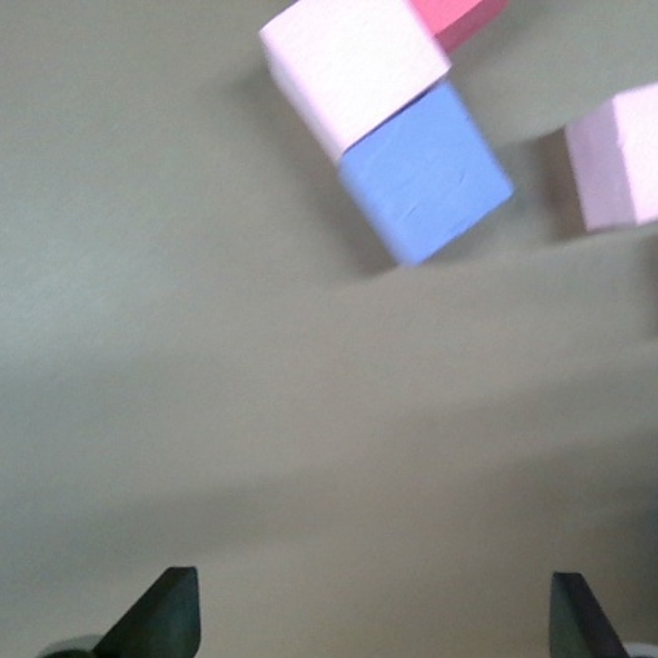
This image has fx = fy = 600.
What's the vertical misalignment between the gripper heading and the purple block @ (424, 174), seen in the wrist cam? Report lengths in m. Digits only. Count down as positive. -> -0.15
So is the purple block @ (424, 174) left of the fingers, or right of them? -> right
From this vantage point, how far off is the purple block @ (424, 174)? Report lengths in m. Digits only. -> 0.28
